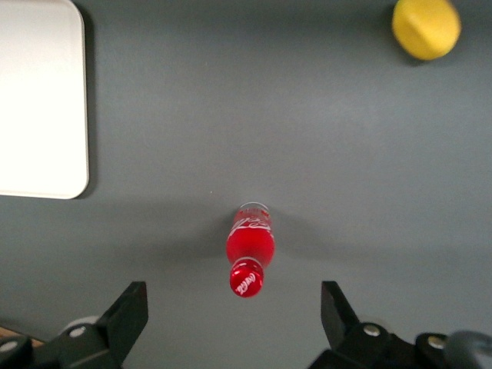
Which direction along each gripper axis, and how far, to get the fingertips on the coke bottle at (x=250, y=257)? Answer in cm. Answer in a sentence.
Measured from the fingertips in the end effector's frame, the coke bottle at (x=250, y=257) lies 1.0 cm right, 2.4 cm down and 10.4 cm forward.
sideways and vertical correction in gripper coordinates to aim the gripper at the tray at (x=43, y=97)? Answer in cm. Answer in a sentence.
The sideways and vertical offset from the gripper's axis to the tray at (x=43, y=97) is 27.4 cm left and 14.1 cm up.
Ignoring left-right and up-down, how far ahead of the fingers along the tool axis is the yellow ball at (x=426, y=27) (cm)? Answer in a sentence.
Looking down the gripper's axis, the fingertips are behind the yellow ball at (x=426, y=27) by 20.6 cm.
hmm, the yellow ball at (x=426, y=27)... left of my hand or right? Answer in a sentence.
From the hand's current position, the yellow ball at (x=426, y=27) is to the right.
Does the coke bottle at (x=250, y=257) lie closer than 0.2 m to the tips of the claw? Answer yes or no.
yes
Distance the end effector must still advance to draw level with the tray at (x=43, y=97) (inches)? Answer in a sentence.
The along-axis distance from the fingertips to the tray at (x=43, y=97) works out to 10.5 in.
